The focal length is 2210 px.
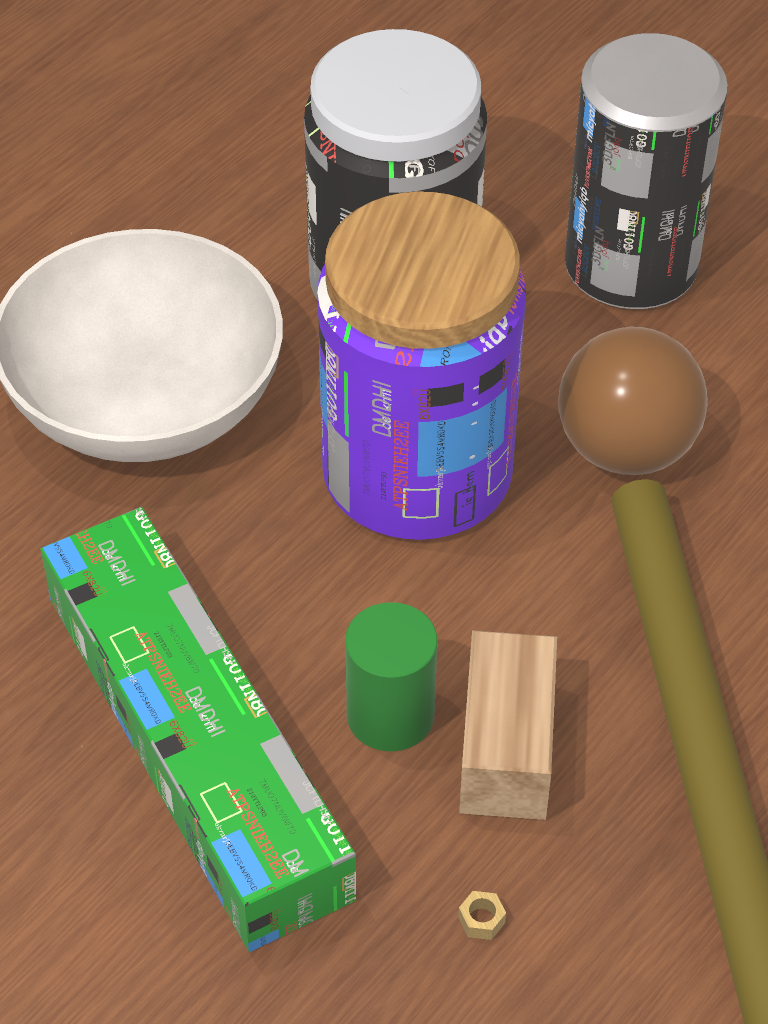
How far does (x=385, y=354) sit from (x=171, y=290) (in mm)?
198

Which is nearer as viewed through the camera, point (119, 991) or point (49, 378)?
point (119, 991)

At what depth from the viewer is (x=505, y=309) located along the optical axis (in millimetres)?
898

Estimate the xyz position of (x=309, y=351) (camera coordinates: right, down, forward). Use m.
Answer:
(-0.036, -0.077, 1.059)

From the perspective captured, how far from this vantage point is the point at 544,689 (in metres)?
0.892

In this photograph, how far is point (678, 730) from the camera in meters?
0.902

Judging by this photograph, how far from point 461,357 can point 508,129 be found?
30.1 centimetres

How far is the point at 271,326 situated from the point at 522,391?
0.123 meters

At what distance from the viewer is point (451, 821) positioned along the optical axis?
0.897 meters

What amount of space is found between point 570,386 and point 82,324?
0.785 ft

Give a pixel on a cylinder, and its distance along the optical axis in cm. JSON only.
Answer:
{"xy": [391, 676], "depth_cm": 87.5}

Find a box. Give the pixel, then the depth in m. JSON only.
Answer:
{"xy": [200, 730], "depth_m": 0.878}

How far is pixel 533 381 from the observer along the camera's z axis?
1.047m

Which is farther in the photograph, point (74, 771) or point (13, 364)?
point (13, 364)

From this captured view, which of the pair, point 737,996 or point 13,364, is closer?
point 737,996

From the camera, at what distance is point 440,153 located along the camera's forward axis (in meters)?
0.982

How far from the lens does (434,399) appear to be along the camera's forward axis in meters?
0.908

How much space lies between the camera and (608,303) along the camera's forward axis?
1073 millimetres

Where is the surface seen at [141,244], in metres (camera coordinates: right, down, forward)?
(-0.115, -0.127, 1.048)
